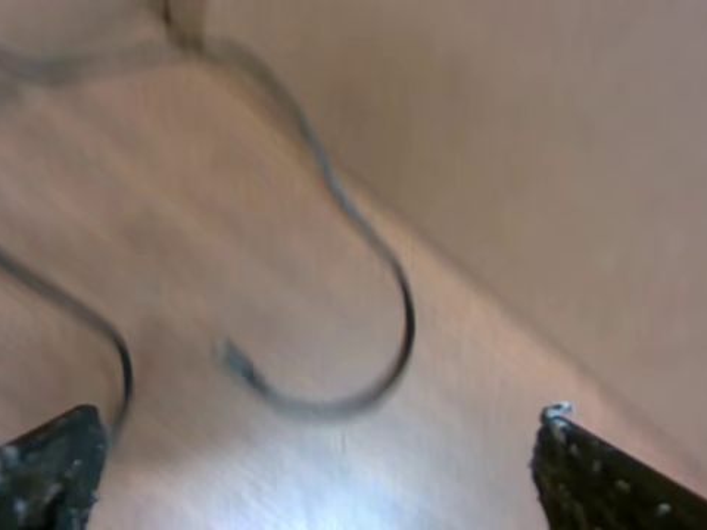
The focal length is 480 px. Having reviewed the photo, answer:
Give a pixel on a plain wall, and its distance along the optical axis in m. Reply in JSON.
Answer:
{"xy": [560, 134], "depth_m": 0.271}

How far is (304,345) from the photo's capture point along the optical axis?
1.106 feet

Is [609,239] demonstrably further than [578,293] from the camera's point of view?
No

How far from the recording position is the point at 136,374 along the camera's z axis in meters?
0.29

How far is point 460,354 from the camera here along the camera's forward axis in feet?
1.24

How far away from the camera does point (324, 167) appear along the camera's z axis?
0.39m

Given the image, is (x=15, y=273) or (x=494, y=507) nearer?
(x=15, y=273)

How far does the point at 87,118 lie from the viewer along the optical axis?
0.34 metres

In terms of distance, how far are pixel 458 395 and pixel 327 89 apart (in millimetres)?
245

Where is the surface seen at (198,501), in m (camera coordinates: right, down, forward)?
(-0.094, 0.142, 0.281)

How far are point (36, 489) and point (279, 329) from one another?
26.4 centimetres

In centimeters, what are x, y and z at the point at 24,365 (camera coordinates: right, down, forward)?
(-19.6, 6.0, 27.2)

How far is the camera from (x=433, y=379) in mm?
364

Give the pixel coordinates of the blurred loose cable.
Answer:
[399,280]

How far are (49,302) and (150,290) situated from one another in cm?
6.1

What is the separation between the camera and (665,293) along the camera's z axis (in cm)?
31.2

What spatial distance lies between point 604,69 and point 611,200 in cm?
8.0

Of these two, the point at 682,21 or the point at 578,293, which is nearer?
the point at 682,21

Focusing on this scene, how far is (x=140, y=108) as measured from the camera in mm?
355
